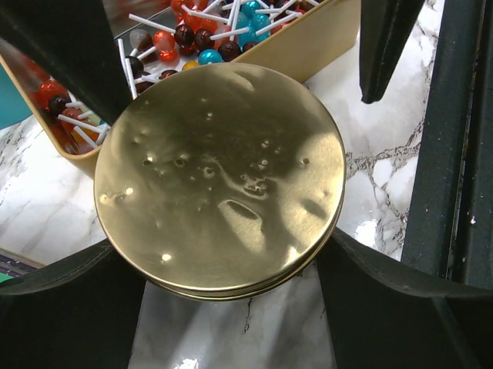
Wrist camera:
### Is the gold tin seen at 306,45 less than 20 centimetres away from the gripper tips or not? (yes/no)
yes

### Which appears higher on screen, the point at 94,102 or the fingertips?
the point at 94,102

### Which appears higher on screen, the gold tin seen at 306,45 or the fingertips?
the gold tin seen at 306,45

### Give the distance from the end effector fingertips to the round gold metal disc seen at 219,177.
about 59 millimetres

